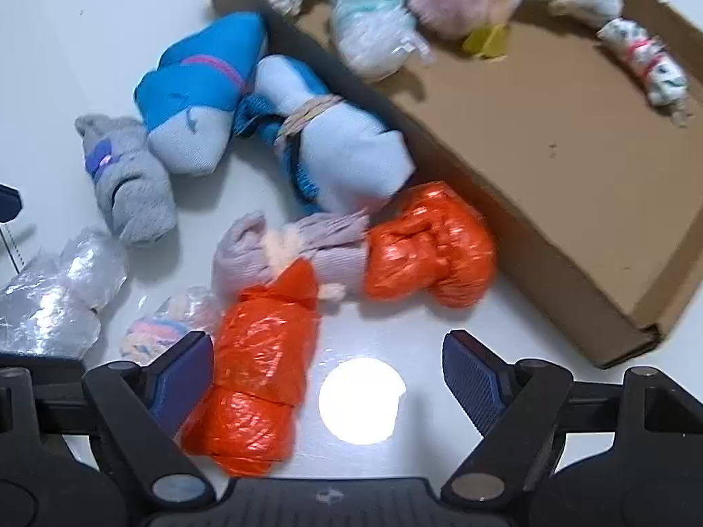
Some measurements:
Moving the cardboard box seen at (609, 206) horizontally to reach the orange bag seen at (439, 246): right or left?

Left.

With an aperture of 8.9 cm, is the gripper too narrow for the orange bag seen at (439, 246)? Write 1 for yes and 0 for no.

0

